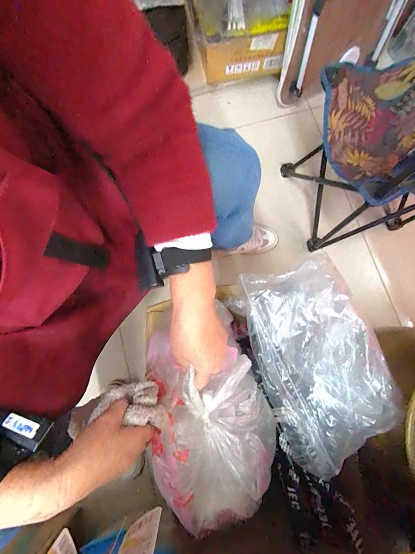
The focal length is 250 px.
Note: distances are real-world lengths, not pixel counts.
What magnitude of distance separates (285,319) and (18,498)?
1.292 feet

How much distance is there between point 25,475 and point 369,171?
0.703 metres

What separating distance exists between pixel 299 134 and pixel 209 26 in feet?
1.407

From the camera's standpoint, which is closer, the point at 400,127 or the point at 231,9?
the point at 400,127

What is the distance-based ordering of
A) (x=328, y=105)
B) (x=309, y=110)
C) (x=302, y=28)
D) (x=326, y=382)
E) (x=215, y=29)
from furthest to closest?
(x=309, y=110)
(x=215, y=29)
(x=302, y=28)
(x=328, y=105)
(x=326, y=382)

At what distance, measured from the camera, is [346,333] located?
41.1cm

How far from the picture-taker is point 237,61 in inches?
31.04

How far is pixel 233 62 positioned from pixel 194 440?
39.59 inches

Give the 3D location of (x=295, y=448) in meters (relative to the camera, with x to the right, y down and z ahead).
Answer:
(0.148, 0.285, 0.418)

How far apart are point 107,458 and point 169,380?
16.3 centimetres

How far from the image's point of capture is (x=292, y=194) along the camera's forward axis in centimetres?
82.9

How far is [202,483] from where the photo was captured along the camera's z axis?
333mm

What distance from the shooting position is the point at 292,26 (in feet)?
2.260

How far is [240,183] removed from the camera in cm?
36.8

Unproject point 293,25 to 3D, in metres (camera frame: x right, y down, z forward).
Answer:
(0.234, -0.683, 0.682)

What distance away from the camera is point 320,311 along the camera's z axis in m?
0.422

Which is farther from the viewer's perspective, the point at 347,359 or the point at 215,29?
the point at 215,29

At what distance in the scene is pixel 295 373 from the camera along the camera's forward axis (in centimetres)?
41.4

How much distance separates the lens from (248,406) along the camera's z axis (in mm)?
359

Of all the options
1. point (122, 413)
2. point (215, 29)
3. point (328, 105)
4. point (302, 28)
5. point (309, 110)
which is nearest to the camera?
point (122, 413)

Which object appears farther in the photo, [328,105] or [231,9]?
[231,9]

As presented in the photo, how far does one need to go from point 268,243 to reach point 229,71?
1.903ft

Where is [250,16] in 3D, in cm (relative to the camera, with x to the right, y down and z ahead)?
(14.8, -89.6, 86.3)
